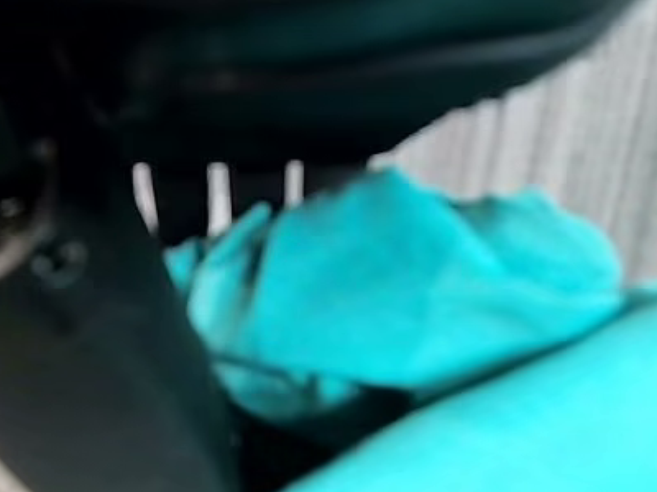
Next: depth of the spot at x=508, y=481 minus depth of the spot at x=194, y=123. Give it in cm. No need to be exact. Answer in a sentence. The spot at x=508, y=481 sits 2 centimeters further back.
Next: depth of the spot at x=355, y=179 minus depth of the spot at x=206, y=361. Give it in cm. No need to be exact. Answer in a sentence. The spot at x=355, y=179 sits 4 centimeters further back.
Next: depth of the spot at x=217, y=402 minus depth of the spot at x=390, y=36. Give it in cm. No need to be exact. Answer in a sentence. The spot at x=217, y=402 sits 2 centimeters further back.
Estimate the real-world distance between the spot at x=217, y=402 and the spot at x=390, y=36. Give it in cm. No need to be exact. Tell me briefly. ~6 centimeters
